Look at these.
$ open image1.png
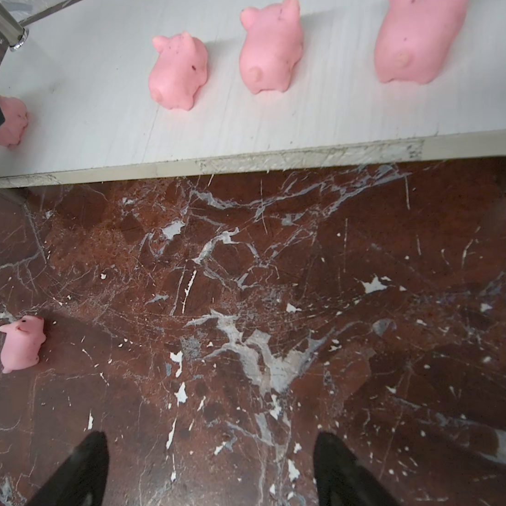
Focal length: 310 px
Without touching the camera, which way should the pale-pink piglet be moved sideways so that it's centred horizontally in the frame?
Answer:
right
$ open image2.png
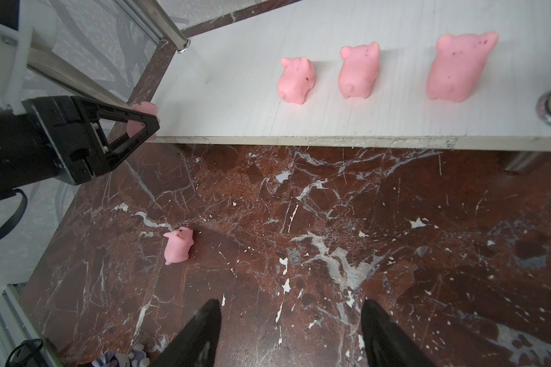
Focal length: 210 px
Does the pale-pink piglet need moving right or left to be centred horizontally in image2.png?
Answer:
right
